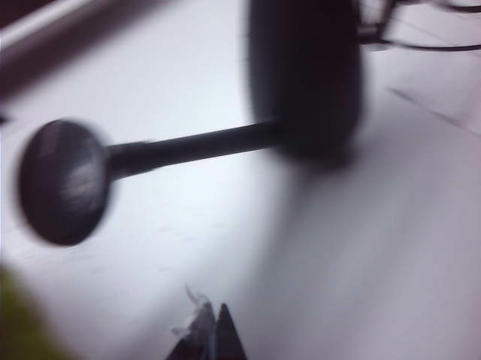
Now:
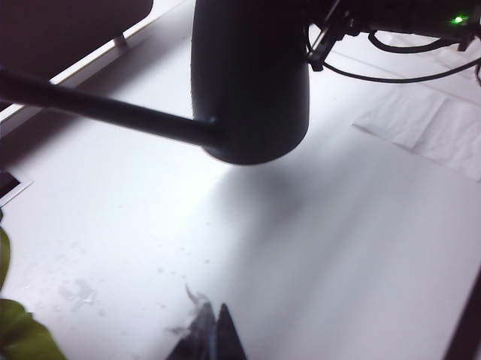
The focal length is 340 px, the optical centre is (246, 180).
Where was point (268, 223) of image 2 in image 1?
[287, 187]
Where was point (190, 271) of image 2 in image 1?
[196, 231]
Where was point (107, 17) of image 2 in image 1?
out of view
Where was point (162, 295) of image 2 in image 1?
[163, 254]
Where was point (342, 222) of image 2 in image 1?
[370, 193]
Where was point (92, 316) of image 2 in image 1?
[83, 270]
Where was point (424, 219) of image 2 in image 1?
[463, 198]
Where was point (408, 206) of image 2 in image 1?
[446, 182]
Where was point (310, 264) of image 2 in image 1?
[330, 235]
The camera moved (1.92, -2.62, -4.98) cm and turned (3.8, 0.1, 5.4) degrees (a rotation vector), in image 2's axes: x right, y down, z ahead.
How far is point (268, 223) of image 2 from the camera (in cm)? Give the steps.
Match in image 1: (287, 187)
Lens distortion: small
Corrected for the turn = (287, 187) rotated by (-3.8, -0.1, -5.4) degrees = (288, 206)
Disparity in x = 288 - 268 = 20 px
Pixels from centre = 288 - 246 = 42 px
Depth = (focal length × move right - pixels from centre × move ahead) / disparity = (340 × 1.92 - 42 × (-4.98)) / 20 = (652.8 - (-209.16)) / 20 = 861.96 / 20 = 43.1 cm
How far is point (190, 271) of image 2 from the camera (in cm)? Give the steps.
Match in image 1: (196, 231)
Lens distortion: small
Corrected for the turn = (196, 231) rotated by (-3.8, -0.1, -5.4) degrees = (201, 259)
Disparity in y = 259 - 271 = -12 px
Pixels from centre = 259 - 180 = 79 px
Depth = (focal length × move down - pixels from centre × move ahead) / disparity = (340 × (-2.62) - 79 × (-4.98)) / (-12) = (-890.8 - (-393.42)) / (-12) = -497.38 / (-12) = 41.4 cm
